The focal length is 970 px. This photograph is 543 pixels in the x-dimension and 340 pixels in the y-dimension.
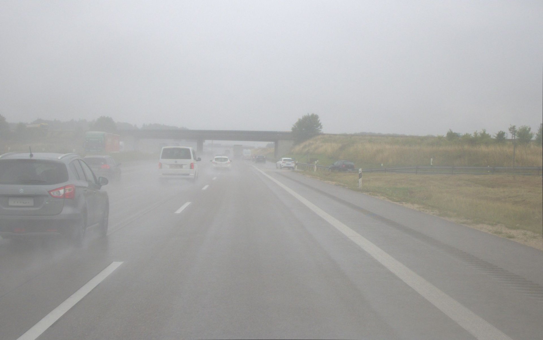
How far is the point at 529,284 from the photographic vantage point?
1150cm

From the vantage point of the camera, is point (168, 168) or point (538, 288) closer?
point (538, 288)

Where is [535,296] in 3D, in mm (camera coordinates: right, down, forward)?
(2891, 1399, 10533)

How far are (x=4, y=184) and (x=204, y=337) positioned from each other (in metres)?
6.34

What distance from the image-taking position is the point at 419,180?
5519 centimetres

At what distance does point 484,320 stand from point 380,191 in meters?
30.5

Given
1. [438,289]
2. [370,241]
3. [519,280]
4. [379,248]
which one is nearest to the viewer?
[438,289]

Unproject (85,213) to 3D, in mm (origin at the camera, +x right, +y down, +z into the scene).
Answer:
(-2562, 644, 13488)

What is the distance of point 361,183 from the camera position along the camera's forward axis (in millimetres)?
46047

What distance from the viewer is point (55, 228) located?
44.1 feet

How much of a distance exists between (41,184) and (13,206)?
0.50m

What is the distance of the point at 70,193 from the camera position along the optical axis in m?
13.6

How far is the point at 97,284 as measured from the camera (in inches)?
439

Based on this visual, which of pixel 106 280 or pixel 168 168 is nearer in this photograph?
pixel 106 280

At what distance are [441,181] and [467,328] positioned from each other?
45.6 meters

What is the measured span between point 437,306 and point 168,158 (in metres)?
38.6

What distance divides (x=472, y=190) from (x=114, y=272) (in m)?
32.4

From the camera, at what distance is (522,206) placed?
31.7m

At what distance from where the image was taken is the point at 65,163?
13604 mm

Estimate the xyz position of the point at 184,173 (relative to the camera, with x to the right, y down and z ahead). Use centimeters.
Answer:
(-417, 35, 4758)

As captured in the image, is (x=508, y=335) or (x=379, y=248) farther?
(x=379, y=248)

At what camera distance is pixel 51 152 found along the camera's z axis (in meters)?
13.6

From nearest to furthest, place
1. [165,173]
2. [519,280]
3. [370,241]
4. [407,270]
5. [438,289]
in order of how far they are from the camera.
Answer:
[438,289] < [519,280] < [407,270] < [370,241] < [165,173]
